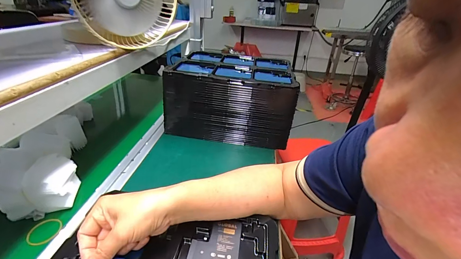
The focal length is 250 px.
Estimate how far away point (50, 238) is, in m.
0.379
